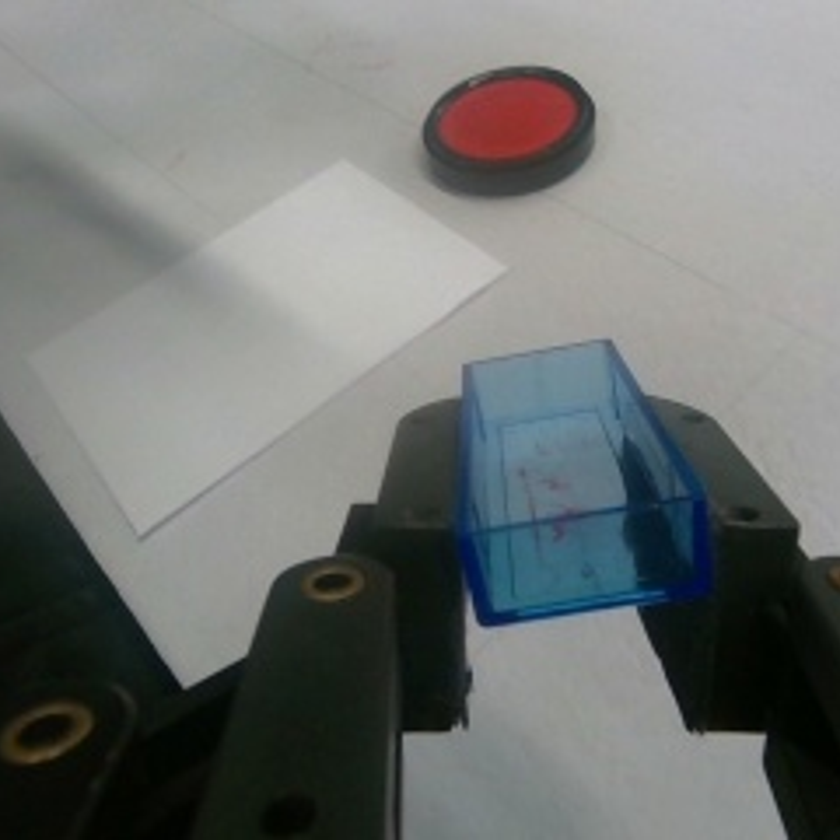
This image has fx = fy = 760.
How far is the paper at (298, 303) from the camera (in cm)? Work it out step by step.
Actual size ≈ 14.6 cm
Endpoints: (84, 447), (428, 217)
Size in pixels = sqrt((428 - 84)^2 + (447 - 217)^2) = 414 px
Distance = focal length * actual size / size in pixels = 760 * 14.6 / 414 = 26.8 cm
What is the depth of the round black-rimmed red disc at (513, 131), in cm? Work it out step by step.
Actual size ≈ 6.7 cm
Endpoints: (425, 131), (593, 131)
Size in pixels = 593 - 425 = 168 px
Distance = focal length * actual size / size in pixels = 760 * 6.7 / 168 = 30.3 cm
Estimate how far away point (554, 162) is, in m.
0.28
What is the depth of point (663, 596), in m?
0.07
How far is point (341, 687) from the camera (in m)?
0.06
